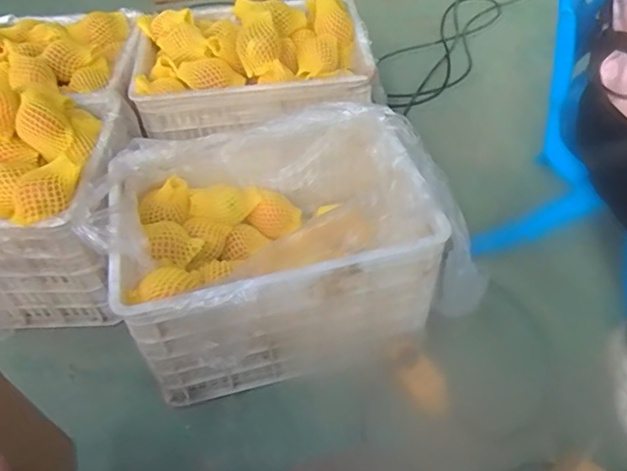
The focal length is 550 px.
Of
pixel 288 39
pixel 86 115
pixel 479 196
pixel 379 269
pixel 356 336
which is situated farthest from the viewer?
pixel 479 196

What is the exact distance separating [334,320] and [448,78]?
0.854 metres

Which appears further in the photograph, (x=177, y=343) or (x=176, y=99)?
(x=176, y=99)

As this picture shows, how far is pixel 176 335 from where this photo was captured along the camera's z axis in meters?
0.769

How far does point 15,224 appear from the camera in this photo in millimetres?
838

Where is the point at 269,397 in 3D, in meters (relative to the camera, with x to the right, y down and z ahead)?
(-0.073, 0.267, 0.903)

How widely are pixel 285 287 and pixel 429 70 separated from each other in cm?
92.4

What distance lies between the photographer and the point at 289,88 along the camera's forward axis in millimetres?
1056

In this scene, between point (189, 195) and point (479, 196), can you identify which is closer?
point (189, 195)

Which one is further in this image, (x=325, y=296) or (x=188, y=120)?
(x=188, y=120)

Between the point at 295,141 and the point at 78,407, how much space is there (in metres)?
0.592

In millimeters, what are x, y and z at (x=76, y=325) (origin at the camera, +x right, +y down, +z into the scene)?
(-449, 169, 1035)

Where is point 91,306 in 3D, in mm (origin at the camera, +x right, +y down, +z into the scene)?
(-406, 130, 999)

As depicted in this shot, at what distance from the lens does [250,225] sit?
1.002 m

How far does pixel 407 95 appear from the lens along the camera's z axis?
141.4 centimetres

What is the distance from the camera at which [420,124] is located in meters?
1.402

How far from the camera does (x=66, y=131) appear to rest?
950mm

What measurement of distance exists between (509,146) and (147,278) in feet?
2.986

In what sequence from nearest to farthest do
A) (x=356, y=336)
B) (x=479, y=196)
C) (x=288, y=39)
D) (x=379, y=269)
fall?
(x=379, y=269) < (x=356, y=336) < (x=288, y=39) < (x=479, y=196)

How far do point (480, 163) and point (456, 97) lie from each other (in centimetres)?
20.9

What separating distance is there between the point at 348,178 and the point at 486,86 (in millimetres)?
553

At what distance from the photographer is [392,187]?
0.903 m

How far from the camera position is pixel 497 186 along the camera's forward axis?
1.286m
